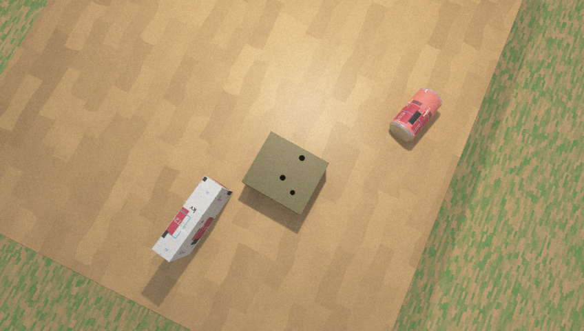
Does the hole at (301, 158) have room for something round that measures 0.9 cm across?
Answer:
Yes.
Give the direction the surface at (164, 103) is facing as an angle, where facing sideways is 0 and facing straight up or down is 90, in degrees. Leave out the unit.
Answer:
90
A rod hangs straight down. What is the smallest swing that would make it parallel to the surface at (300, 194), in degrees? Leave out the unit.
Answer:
90
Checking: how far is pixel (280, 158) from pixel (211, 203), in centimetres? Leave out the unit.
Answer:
18.5
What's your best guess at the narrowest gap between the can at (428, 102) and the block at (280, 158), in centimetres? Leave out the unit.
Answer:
18.2
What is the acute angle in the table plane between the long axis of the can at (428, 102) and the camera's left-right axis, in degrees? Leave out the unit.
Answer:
49
